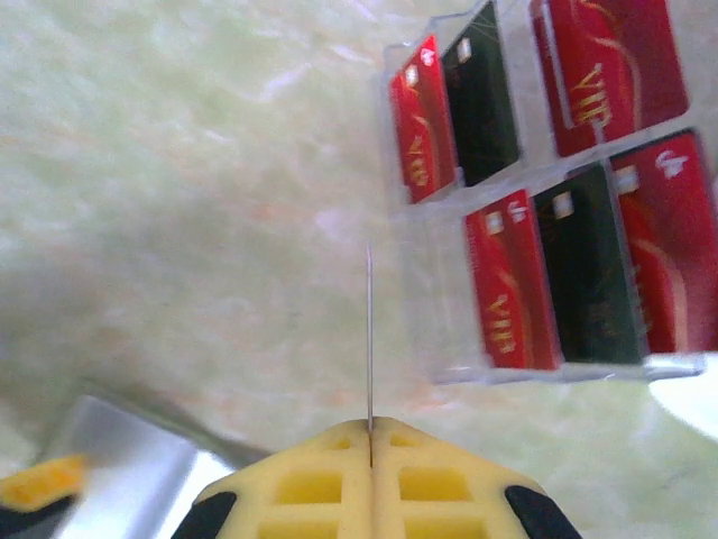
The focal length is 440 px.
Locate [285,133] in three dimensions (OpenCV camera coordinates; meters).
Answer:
(-0.049, -0.089, 0.282)

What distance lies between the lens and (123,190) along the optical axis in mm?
272

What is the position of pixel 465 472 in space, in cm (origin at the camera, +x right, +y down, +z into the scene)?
(1.6, 3.2, 6.9)

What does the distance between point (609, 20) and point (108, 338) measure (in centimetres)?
30.9

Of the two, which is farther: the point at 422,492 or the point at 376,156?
the point at 376,156

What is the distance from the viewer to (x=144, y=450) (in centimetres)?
25.2

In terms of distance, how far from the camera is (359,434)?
0.271ft

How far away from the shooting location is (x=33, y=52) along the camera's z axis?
11.10 inches

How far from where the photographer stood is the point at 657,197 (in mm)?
176

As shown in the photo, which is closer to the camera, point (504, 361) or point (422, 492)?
point (422, 492)

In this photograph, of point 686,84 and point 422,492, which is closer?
point 422,492

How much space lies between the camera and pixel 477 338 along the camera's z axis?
0.883 feet

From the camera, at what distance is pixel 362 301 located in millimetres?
269

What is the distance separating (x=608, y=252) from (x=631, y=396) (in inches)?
5.24

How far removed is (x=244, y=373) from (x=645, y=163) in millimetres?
231

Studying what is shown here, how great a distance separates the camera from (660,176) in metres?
0.17

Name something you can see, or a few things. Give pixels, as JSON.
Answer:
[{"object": "clear tray", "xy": [449, 372]}]

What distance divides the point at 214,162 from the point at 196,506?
24.9 cm
